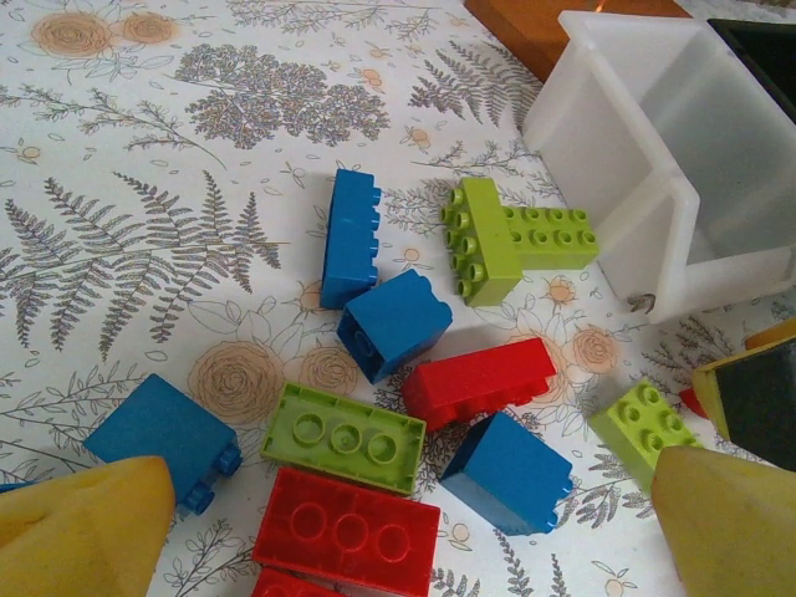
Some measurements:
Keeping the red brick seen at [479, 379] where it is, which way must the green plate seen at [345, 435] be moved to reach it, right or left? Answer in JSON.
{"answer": "right"}
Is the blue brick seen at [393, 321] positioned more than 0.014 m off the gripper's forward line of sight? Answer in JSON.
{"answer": true}
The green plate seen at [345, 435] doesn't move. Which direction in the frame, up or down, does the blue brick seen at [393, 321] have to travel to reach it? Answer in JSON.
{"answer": "down"}
